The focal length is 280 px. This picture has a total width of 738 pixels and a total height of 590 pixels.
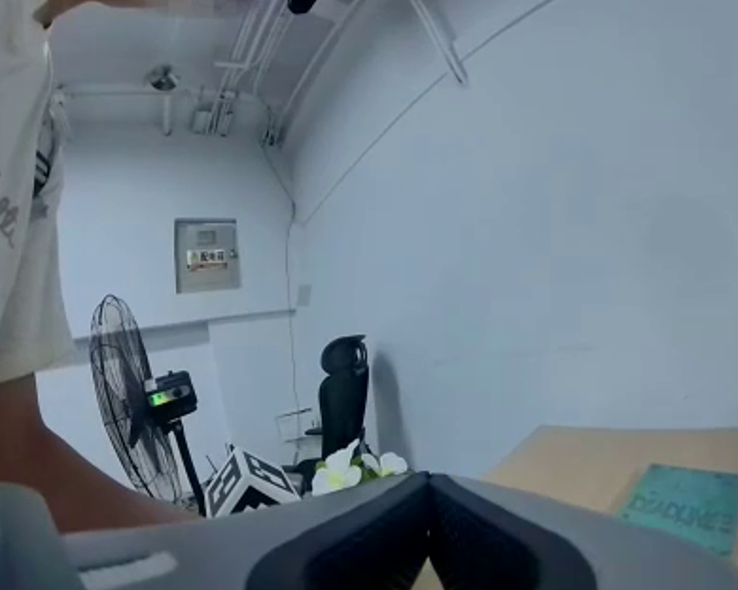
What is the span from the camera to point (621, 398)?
52.5cm

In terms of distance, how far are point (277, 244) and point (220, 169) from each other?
767 mm

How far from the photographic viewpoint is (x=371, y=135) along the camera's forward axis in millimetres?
1426

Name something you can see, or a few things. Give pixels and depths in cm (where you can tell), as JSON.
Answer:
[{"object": "book", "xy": [680, 507]}, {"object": "plant", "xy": [345, 469], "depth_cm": 26.1}]

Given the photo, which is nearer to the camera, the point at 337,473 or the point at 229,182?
the point at 337,473

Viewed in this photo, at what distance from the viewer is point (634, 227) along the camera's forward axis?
0.51m

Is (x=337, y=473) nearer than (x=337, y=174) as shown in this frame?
Yes

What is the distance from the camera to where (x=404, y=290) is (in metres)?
1.26

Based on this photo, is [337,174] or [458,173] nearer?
[458,173]

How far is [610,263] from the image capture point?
22.36 inches

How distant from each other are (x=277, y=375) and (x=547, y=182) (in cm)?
202.6

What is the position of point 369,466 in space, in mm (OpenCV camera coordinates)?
(-5, 179, 271)

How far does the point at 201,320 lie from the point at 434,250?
1.66 meters

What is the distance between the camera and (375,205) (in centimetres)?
141.4

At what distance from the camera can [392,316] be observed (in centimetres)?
134.0

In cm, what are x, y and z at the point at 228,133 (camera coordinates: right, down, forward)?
(-119.1, -134.0, 223.3)

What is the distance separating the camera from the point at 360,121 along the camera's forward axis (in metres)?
1.51

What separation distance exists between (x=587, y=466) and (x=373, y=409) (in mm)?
1242
